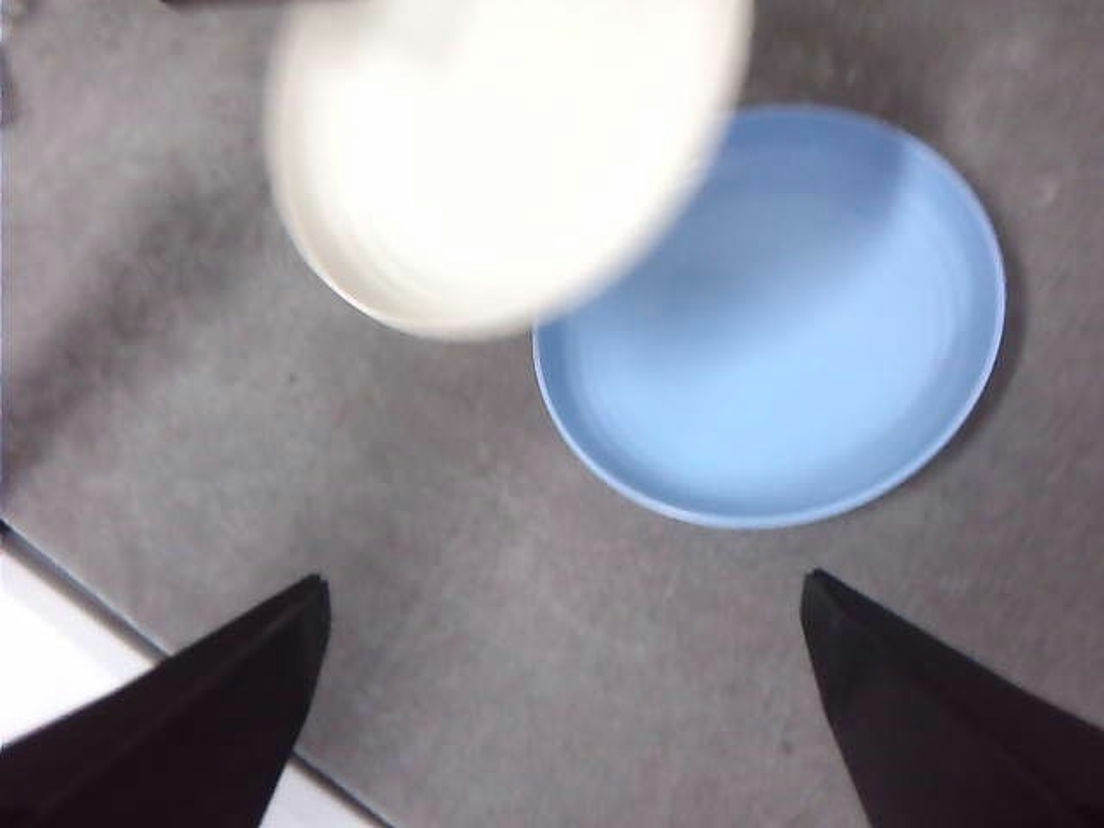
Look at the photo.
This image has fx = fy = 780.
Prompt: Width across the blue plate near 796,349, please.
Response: 19.4 cm.

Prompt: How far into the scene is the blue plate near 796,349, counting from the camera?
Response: 34.7 cm.

